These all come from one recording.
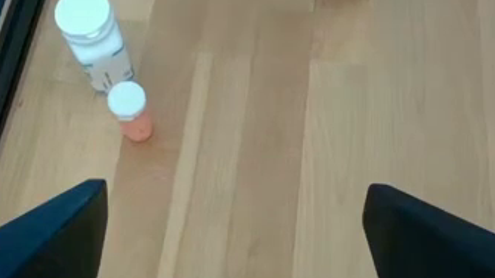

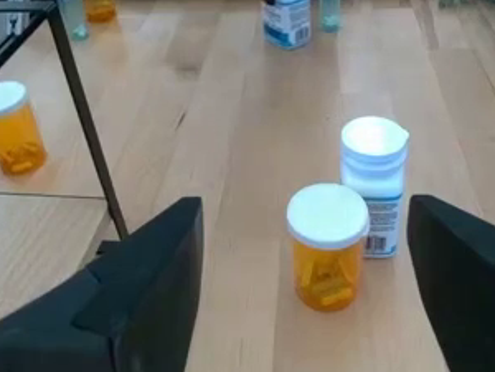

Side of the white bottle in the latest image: right.
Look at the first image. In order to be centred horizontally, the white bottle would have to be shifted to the right.
